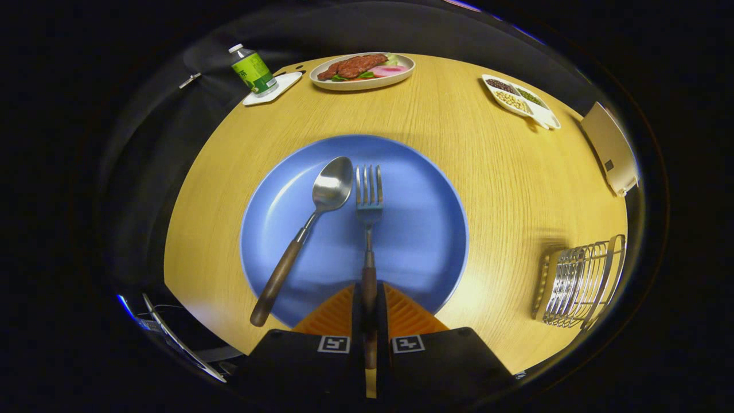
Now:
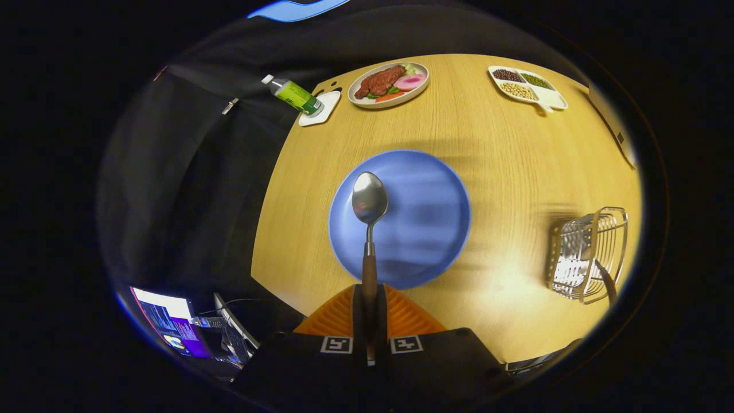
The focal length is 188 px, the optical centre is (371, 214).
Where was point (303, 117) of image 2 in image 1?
[250, 95]
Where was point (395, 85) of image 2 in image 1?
[371, 70]
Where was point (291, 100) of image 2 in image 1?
[245, 72]
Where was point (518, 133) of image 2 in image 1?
[509, 144]
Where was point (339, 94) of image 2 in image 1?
[301, 75]
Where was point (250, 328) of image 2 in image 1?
[185, 337]
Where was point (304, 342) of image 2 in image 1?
on the gripper
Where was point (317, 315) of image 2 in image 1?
on the gripper
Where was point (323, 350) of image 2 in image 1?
on the gripper
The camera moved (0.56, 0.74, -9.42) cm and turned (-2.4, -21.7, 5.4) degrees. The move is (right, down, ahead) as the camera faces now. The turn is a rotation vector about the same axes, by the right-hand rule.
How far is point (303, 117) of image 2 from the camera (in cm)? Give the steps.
Same point in image 1: (250, 95)
Lens distortion: too large to triangulate
Estimated depth ≈ 48.4 cm
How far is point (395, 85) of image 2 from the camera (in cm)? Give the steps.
Same point in image 1: (371, 70)
Lens distortion: too large to triangulate
Estimated depth ≈ 32.7 cm
